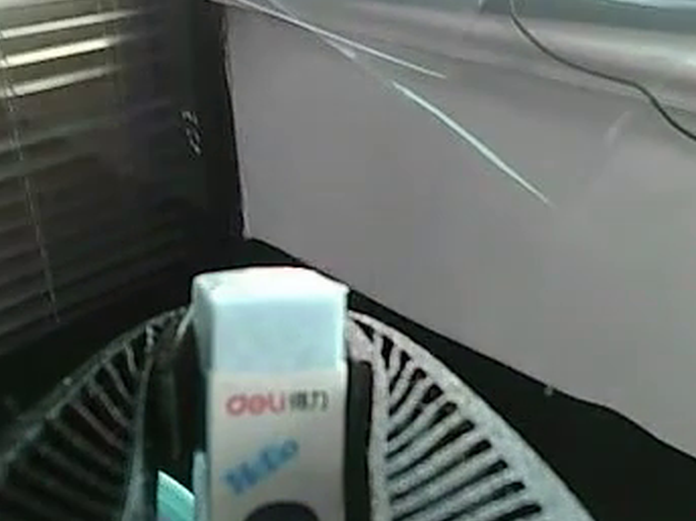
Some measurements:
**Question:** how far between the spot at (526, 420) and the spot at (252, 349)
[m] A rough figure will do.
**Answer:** 0.60 m

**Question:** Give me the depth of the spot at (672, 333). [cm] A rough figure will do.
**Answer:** 58 cm

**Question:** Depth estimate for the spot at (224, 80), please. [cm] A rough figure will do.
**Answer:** 80 cm

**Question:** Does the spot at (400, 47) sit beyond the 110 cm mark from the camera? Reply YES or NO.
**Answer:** NO

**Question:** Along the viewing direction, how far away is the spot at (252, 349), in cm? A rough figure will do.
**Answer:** 11 cm

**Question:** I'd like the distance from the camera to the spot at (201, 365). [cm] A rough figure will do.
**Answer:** 12 cm

